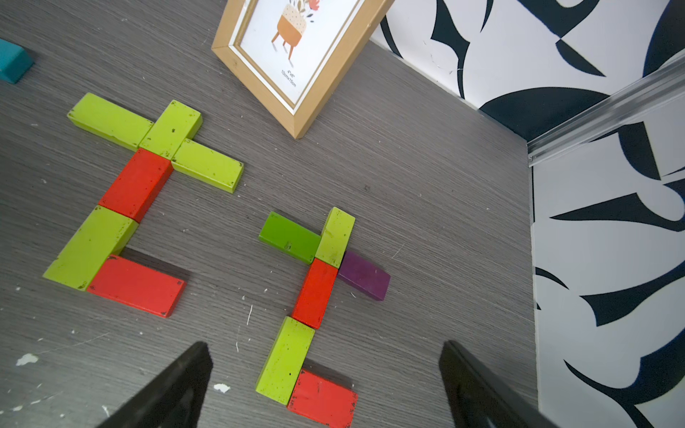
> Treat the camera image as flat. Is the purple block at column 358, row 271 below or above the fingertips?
In the camera image, the purple block at column 358, row 271 is above the fingertips.
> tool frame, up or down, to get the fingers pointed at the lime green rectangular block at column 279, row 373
Go down.
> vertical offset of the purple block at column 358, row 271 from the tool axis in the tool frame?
You'd move 7.8 centimeters down.
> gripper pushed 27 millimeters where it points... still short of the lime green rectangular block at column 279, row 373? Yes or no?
Yes
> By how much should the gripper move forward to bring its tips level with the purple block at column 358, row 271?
14.5 centimeters ahead.
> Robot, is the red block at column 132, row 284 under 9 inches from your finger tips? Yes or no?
Yes
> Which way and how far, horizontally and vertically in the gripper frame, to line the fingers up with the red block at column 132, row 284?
It's 16.0 centimeters left and 4.4 centimeters down.
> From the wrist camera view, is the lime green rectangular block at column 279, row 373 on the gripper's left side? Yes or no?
Yes
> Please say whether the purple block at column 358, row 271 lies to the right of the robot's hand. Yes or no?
Yes
